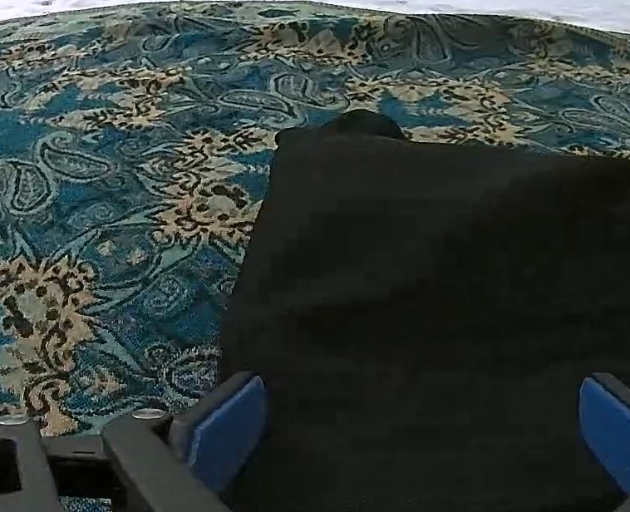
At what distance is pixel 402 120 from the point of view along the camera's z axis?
37.6cm

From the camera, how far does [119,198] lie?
307mm

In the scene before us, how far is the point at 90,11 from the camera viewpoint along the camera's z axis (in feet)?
1.897

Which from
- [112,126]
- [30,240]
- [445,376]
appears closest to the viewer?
[445,376]

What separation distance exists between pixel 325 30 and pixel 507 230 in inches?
12.55

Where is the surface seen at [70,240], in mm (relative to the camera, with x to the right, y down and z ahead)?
(-116, -6, 277)

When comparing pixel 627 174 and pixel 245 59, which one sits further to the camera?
pixel 245 59

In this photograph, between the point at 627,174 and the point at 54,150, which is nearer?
the point at 627,174

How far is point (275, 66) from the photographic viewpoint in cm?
44.4

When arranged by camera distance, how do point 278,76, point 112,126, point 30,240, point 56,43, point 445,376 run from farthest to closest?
point 56,43
point 278,76
point 112,126
point 30,240
point 445,376

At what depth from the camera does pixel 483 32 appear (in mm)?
484

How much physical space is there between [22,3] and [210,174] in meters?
0.512

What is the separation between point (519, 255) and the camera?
8.45 inches

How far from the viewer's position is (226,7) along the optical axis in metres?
0.559

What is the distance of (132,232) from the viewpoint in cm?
28.3

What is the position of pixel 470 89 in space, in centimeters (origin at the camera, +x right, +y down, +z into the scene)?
(10.8, -11.8, 41.7)

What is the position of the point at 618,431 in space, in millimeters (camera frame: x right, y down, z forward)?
(57, 35, 106)

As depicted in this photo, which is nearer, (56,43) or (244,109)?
(244,109)

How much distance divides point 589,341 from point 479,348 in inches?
1.53

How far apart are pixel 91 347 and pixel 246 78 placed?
0.260m

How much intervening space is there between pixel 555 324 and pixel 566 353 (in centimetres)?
1.2

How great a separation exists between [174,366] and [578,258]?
15.3cm

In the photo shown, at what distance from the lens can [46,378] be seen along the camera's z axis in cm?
21.3
